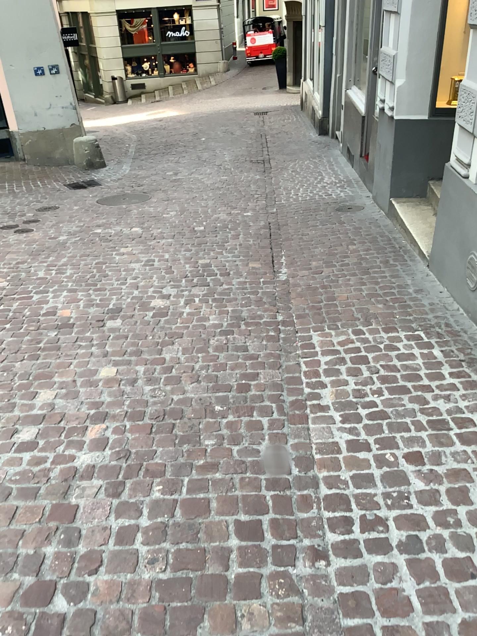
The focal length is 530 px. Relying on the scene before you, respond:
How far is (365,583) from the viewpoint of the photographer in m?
1.64

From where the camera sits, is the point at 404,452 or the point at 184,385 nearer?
the point at 404,452

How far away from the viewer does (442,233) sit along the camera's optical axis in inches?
146

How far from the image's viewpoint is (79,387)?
277 centimetres

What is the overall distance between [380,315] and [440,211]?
0.98 metres

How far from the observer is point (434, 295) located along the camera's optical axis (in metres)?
3.51

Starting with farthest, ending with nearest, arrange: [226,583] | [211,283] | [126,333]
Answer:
1. [211,283]
2. [126,333]
3. [226,583]

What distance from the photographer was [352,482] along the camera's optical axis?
6.68 feet

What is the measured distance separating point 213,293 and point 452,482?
2282mm

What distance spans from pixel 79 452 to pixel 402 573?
1360 millimetres

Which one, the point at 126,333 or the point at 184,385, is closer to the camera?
the point at 184,385

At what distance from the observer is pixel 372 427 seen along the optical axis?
7.66 ft

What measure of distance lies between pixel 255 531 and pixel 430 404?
3.50 feet

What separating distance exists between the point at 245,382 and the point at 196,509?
2.95ft

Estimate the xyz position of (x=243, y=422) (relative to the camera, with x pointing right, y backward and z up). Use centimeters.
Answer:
(3, -244, -51)

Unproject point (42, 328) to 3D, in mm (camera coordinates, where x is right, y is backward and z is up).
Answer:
(-1283, -3480, -111)

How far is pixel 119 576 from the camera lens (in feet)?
5.55

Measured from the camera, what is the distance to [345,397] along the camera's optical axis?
2.56 m

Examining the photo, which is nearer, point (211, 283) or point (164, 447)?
point (164, 447)

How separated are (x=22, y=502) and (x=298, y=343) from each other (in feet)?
5.55

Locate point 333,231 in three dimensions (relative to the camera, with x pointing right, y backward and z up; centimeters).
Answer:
(90, -499, 75)

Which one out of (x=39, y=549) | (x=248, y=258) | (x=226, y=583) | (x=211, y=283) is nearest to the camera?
(x=226, y=583)

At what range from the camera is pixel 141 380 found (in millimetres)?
2822
